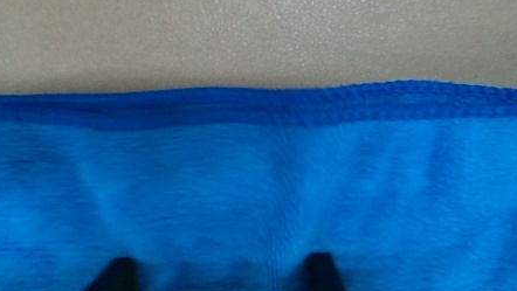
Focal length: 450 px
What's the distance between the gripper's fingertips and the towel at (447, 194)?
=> 0.083 m
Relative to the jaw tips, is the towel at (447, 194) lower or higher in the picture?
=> higher
